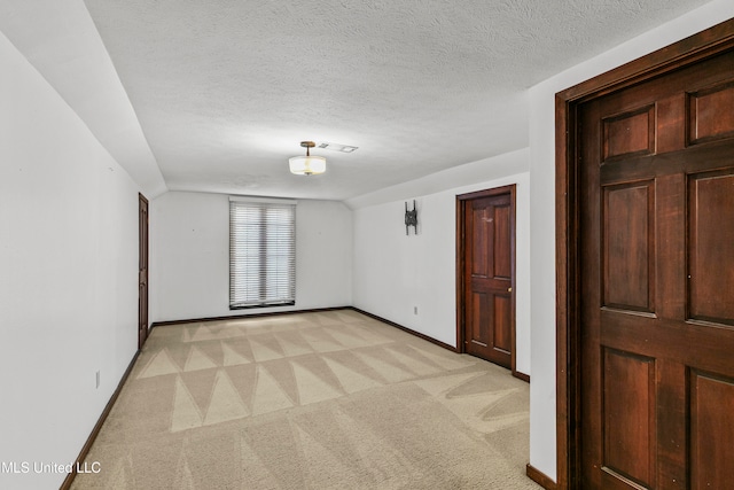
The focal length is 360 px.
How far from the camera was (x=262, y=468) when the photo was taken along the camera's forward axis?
88.0 inches

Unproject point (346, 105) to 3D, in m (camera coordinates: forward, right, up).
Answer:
(2.36, -0.13, 0.91)

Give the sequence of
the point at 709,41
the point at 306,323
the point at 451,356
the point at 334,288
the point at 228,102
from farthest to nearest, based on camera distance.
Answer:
the point at 334,288
the point at 306,323
the point at 451,356
the point at 228,102
the point at 709,41

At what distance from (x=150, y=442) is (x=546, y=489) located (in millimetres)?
2573

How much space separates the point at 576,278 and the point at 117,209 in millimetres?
3839

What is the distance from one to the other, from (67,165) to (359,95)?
1771mm

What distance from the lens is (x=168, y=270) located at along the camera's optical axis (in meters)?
6.24

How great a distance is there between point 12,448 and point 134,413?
1671mm

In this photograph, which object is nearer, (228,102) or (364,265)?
(228,102)

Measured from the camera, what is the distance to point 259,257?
6.93 meters

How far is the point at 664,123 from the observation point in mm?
1610

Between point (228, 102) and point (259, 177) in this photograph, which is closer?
point (228, 102)

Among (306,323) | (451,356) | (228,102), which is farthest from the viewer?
(306,323)

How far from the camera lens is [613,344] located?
5.89 ft

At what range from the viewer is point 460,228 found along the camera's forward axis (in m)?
4.66

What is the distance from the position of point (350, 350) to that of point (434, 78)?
11.9 ft

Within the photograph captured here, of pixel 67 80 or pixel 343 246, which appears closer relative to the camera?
pixel 67 80

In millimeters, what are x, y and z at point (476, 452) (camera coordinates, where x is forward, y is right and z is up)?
(2400, 725, -1375)

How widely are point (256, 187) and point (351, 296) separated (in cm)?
324

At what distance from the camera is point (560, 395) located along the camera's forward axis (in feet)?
6.35

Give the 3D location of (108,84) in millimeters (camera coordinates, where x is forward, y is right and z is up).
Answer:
(1981, -1414, 878)

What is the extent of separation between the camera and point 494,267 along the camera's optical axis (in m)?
4.28

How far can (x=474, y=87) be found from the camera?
6.91 feet
